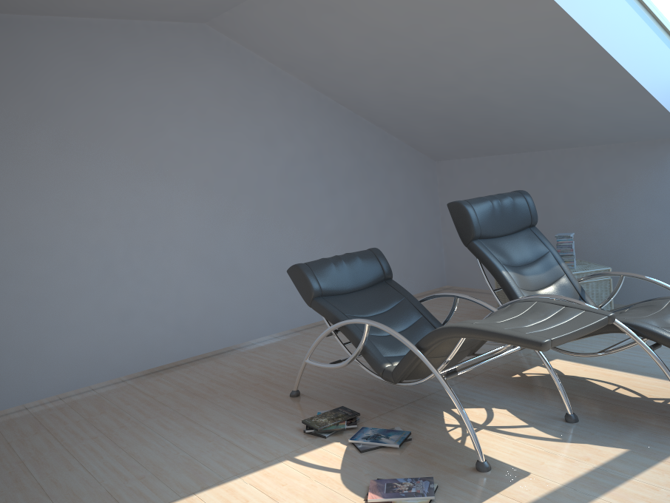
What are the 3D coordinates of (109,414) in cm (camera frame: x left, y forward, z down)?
(161, 470, 116)

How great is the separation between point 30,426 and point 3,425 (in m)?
0.24

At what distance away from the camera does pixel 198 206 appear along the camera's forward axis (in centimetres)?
582

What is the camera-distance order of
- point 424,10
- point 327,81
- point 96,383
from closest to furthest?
point 424,10, point 96,383, point 327,81

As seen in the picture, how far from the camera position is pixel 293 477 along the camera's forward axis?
11.2 ft

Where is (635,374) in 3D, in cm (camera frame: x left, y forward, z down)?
(-199, 432, 82)

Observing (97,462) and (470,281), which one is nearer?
(97,462)

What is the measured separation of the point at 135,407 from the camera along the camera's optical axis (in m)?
4.80

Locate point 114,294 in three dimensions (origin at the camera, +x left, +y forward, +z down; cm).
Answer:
(181, 541, 35)

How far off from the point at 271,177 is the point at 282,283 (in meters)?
1.03

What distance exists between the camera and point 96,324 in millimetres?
5330

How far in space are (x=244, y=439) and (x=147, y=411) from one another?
1044 millimetres

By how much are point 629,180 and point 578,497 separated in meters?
3.63

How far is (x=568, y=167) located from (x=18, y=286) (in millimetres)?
4877

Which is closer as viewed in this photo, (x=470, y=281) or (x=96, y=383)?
(x=96, y=383)

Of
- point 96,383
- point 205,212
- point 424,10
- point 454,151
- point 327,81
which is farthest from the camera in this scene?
point 454,151

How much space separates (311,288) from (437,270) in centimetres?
359

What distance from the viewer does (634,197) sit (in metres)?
5.73

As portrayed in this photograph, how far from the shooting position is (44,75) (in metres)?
5.02

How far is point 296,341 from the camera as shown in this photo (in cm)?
614

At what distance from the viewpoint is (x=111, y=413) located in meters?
4.73

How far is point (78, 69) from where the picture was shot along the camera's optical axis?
17.0ft

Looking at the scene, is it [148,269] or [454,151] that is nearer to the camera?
[148,269]
